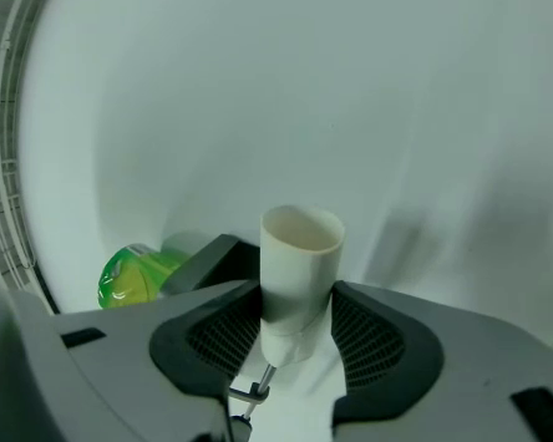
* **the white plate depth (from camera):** not in this picture
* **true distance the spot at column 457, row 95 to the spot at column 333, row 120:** 0.106 m
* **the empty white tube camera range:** 0.074 m
